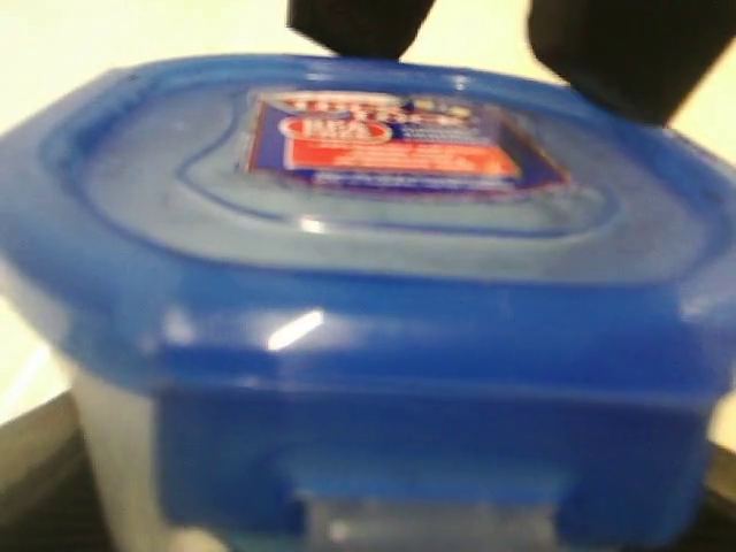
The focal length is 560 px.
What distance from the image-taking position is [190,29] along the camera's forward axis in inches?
19.56

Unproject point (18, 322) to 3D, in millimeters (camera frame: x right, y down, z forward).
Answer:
(-159, 33, 263)

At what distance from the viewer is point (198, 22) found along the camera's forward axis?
50.9 cm

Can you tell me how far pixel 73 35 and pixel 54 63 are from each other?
5.1 centimetres

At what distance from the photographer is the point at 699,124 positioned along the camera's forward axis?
43.3cm

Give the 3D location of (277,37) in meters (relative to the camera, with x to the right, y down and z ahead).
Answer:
(-0.077, -0.187, 0.499)

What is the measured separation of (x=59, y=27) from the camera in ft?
1.589

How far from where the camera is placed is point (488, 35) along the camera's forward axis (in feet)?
1.724

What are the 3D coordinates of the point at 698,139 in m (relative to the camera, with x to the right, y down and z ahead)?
(0.243, -0.081, 0.417)

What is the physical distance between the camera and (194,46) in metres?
0.475

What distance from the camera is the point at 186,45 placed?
1.560 ft

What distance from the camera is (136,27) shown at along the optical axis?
0.494m

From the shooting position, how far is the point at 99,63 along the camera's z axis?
0.444 meters

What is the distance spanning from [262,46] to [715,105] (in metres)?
0.372
